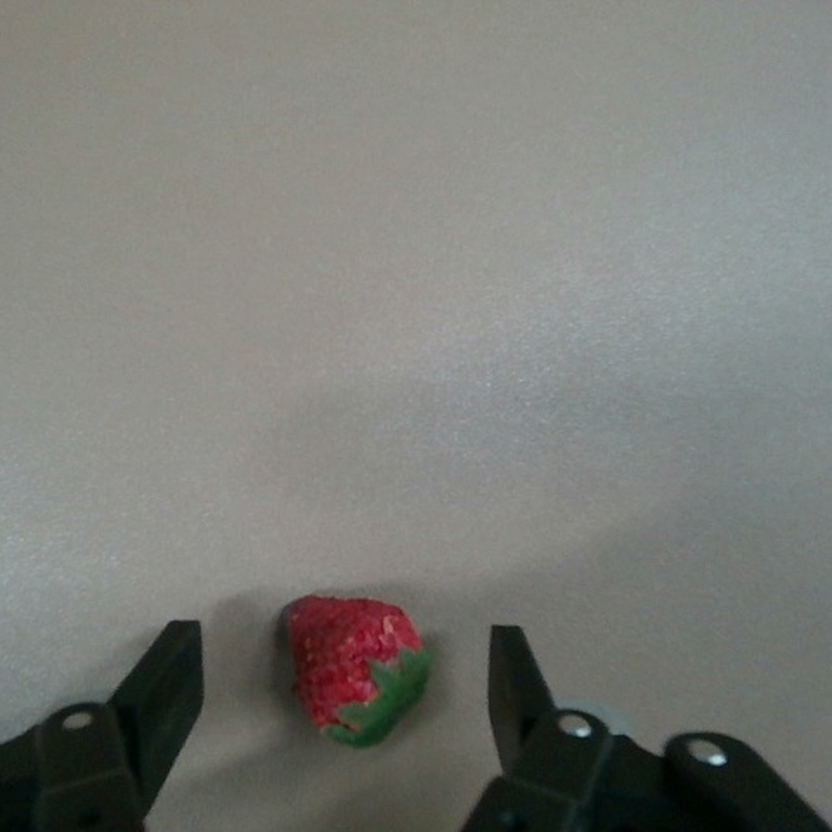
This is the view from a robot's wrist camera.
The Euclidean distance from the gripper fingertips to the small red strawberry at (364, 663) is 0.019 m.
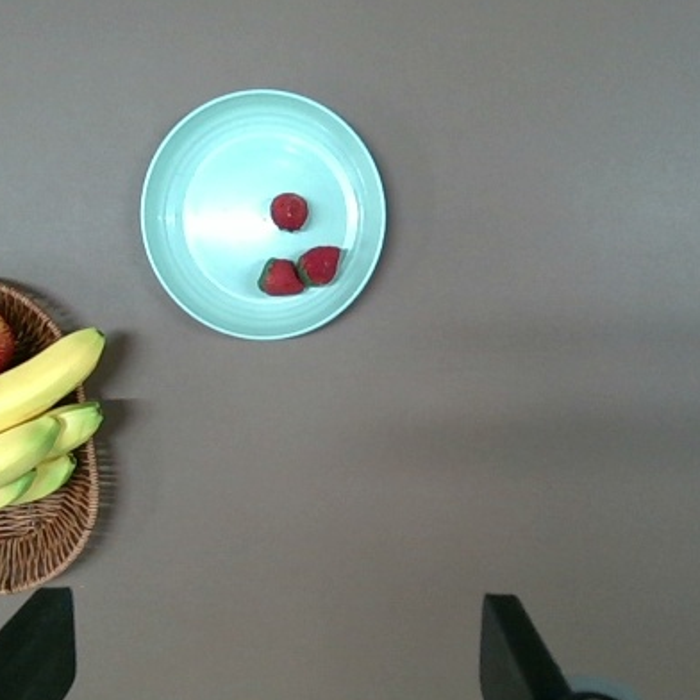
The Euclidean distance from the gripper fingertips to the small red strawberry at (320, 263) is 0.420 m.
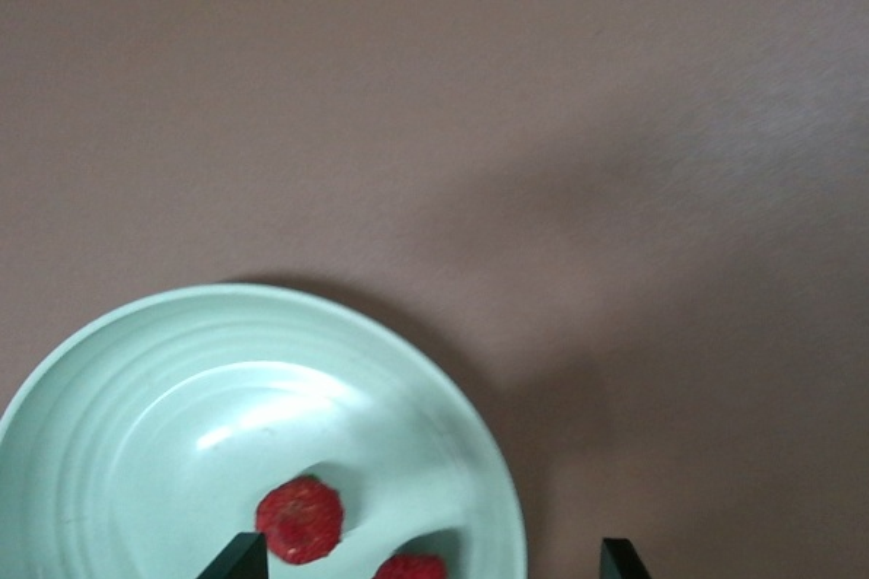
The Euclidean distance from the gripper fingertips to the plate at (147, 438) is 0.129 m.
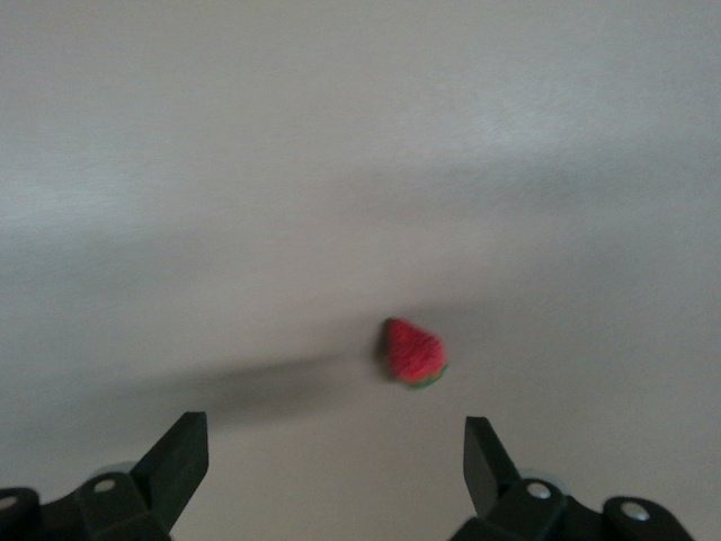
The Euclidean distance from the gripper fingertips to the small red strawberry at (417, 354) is 0.082 m.
